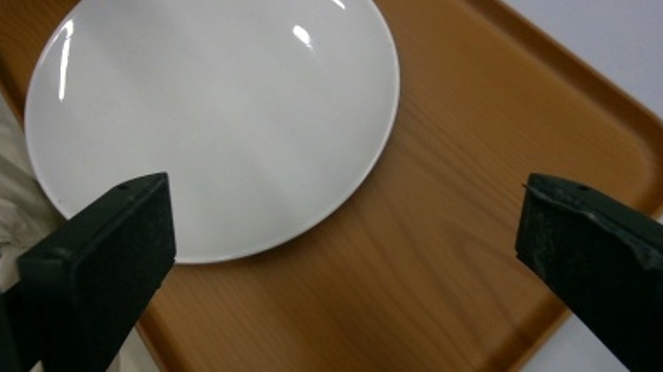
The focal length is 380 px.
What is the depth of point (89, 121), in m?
0.21
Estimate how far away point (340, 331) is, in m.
0.17
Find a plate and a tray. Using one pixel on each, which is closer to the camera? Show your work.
Plate: at (215, 78), depth ≈ 22.5 cm
Tray: at (399, 291), depth ≈ 17.7 cm
Comparison: 17.7 < 22.5
Closer to the camera: tray
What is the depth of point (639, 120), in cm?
20.0
